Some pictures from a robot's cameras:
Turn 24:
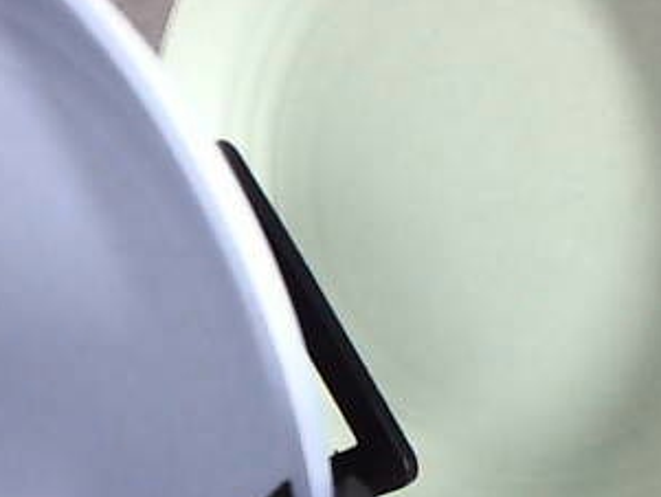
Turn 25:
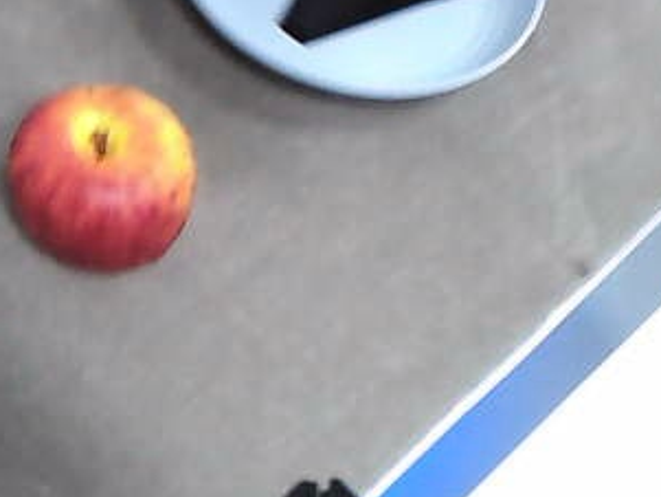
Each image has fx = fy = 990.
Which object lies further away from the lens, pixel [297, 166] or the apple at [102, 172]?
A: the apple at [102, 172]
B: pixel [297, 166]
B
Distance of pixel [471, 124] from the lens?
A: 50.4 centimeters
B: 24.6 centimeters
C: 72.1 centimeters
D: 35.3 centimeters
A
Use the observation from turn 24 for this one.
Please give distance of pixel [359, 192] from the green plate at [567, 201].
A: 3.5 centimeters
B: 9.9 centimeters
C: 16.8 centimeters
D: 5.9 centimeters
D
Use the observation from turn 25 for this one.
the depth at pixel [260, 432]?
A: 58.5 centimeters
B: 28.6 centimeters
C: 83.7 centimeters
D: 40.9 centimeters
D
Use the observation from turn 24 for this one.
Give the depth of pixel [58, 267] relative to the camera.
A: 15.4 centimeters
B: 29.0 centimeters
A
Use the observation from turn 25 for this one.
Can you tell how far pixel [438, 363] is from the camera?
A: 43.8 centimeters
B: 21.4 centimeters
A
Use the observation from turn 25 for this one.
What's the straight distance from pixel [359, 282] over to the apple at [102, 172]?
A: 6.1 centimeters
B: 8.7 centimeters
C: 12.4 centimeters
C
